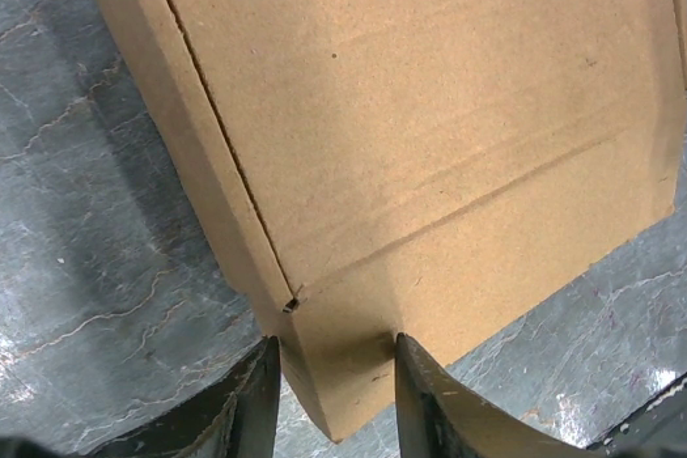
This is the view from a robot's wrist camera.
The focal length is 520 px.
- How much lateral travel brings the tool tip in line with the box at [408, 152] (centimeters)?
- Right by 2.0 centimeters.
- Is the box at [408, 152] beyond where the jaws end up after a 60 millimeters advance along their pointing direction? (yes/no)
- No.
